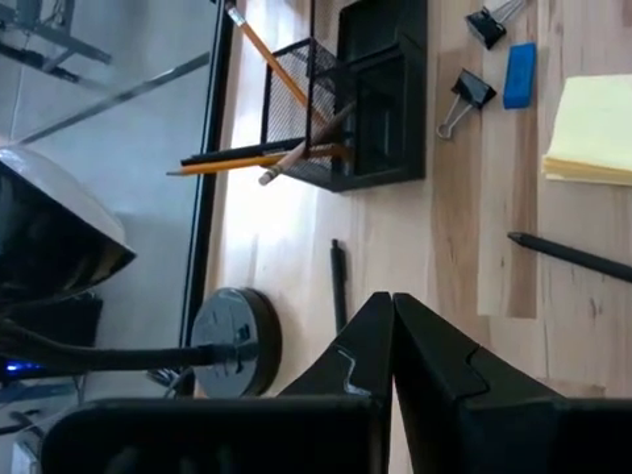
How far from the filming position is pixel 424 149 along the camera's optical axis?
37.2 centimetres

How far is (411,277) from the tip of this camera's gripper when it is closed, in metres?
0.26

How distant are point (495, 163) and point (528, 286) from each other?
0.10 meters

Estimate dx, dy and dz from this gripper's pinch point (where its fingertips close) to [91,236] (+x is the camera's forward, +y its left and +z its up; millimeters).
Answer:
(166, 157, 20)

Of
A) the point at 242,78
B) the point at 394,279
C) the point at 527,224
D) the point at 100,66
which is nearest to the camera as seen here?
the point at 527,224

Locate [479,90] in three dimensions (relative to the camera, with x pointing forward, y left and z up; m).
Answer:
(0.335, -0.133, 0.119)

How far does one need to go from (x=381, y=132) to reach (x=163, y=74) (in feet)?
8.72

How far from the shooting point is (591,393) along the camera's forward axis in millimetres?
258

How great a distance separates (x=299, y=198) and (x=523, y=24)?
0.27 m

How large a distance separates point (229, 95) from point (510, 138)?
39.8 centimetres

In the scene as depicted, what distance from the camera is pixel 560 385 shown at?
0.27 meters

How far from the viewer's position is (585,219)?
0.28 m

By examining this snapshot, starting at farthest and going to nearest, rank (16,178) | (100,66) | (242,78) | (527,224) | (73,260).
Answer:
(100,66)
(242,78)
(527,224)
(73,260)
(16,178)

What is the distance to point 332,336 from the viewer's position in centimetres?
41.4

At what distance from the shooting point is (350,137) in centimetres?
38.0

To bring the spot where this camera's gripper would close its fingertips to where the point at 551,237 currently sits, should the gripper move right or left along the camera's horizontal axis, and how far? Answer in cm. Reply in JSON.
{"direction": "right", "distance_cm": 14.7}

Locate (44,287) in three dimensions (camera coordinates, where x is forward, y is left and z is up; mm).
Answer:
(283, 169, -32)

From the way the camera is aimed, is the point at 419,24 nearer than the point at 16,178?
No

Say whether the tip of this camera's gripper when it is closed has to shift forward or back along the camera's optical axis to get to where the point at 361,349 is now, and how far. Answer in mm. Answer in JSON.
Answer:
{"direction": "back", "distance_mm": 36}

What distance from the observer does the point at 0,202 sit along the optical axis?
0.26m

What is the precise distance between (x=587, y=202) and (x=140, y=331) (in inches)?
98.74

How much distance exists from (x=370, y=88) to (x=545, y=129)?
0.536ft

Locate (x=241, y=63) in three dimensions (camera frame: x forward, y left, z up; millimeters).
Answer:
(586, 98, 232)

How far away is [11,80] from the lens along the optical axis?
4656 mm

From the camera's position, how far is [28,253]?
272 millimetres

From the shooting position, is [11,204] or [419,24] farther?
[419,24]

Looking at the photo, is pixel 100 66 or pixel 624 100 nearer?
pixel 624 100
